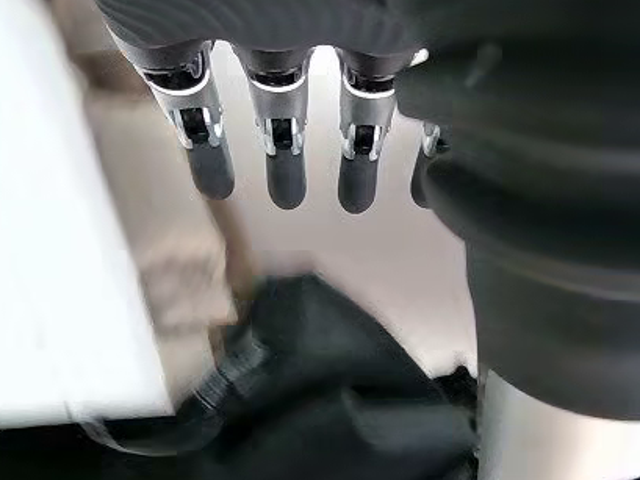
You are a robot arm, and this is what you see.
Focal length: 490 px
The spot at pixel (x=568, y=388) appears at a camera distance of 2.5 inches.
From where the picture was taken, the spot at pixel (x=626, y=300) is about 2.1 inches away.
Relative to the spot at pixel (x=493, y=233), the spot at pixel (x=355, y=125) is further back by 4.2 inches.
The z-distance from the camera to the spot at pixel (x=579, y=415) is 2.6 inches.
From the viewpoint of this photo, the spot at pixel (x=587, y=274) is 2.1 inches away.
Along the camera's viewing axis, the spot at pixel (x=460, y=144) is 2.5 inches out.
